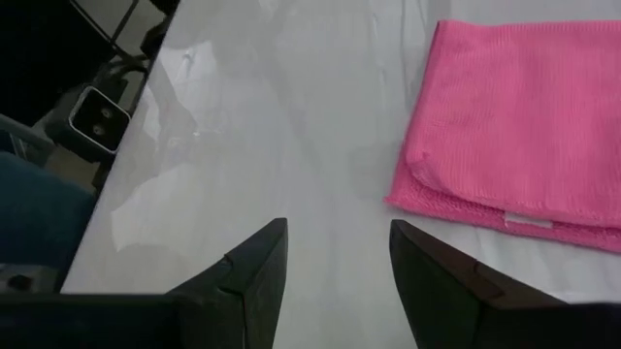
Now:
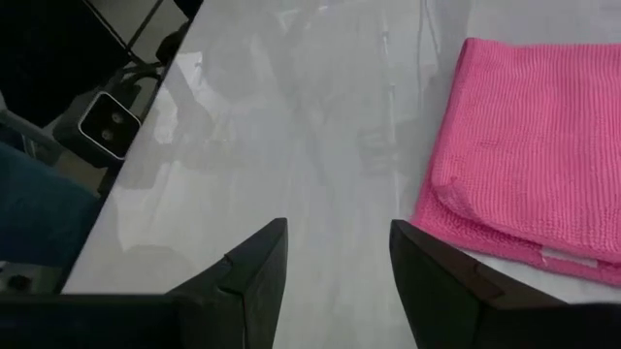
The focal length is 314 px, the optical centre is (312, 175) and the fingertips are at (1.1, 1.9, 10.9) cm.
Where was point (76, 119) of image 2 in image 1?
[66, 115]
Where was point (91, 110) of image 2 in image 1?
[81, 105]
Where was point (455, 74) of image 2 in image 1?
[429, 55]
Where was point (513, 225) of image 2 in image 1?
[479, 194]
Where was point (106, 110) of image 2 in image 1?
[95, 105]
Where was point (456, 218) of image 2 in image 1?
[428, 191]
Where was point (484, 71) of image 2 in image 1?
[455, 51]
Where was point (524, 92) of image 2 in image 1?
[493, 70]
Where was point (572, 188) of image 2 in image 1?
[533, 157]
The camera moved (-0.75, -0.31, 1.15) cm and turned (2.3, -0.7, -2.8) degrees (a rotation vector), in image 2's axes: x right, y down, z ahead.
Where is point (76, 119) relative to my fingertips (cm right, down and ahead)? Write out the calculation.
Match in image 1: (66, 115)
Lens distortion: small
Corrected for the turn = (66, 115) rotated by (-2.3, 0.7, 2.8) degrees = (77, 117)
Parallax in y = 117 - 119 = -2 px, too small to triangulate
Depth ≈ 22.8 cm
Right of the camera ≈ -17.4 cm
Down from the camera ≈ -4.1 cm
Offset = (right, down, depth) - fingertips = (-17.4, -4.1, 22.8) - (1.1, 1.9, 10.9) = (-18.5, -6.0, 11.9) cm
Between the fingers? no
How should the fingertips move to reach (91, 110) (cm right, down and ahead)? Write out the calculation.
Match in image 1: (81, 105)
Lens distortion: small
Corrected for the turn = (81, 105) rotated by (-2.3, 0.7, 2.8) degrees = (92, 108)
Parallax in y = 108 - 110 = -2 px, too small to triangulate
Depth ≈ 23.8 cm
Right of the camera ≈ -16.9 cm
Down from the camera ≈ -5.0 cm
Offset = (right, down, depth) - fingertips = (-16.9, -5.0, 23.8) - (1.1, 1.9, 10.9) = (-18.0, -6.9, 12.9) cm
Between the fingers? no
